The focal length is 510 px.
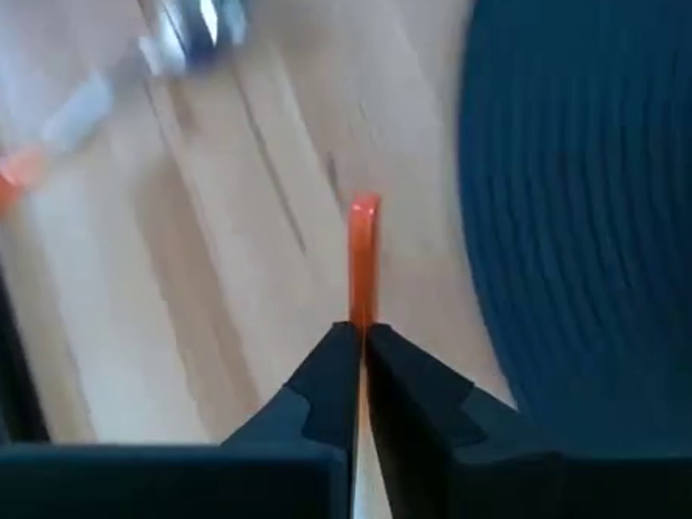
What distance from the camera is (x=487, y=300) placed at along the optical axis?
0.553ft

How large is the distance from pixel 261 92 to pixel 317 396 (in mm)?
167

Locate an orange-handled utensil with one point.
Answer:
(362, 250)

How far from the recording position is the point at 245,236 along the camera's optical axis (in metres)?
0.21

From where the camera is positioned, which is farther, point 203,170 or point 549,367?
point 203,170

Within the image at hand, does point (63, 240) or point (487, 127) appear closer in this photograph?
point (487, 127)

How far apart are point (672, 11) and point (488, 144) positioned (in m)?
0.06

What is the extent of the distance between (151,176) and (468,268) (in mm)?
153

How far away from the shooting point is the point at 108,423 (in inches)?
9.69

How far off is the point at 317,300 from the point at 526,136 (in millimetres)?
94

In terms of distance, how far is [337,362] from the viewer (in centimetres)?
8.3

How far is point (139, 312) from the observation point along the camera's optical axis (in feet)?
0.78

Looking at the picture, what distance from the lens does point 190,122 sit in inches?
8.86

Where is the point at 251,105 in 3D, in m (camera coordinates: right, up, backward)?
(-0.040, 0.065, -0.211)

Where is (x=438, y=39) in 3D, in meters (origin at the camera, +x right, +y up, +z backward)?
(0.032, 0.077, -0.177)

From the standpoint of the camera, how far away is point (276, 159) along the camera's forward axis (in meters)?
0.20

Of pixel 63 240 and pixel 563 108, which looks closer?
pixel 563 108

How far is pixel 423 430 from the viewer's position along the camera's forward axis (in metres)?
0.07
